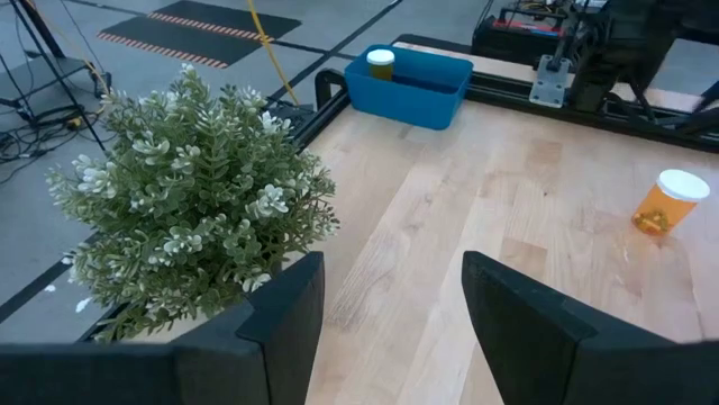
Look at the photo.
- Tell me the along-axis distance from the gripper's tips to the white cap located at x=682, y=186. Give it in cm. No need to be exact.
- 27cm
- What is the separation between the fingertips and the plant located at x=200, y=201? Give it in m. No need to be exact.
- 0.16m
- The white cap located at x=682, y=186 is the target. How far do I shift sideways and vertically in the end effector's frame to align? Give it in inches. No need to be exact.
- 13in right and 2in down
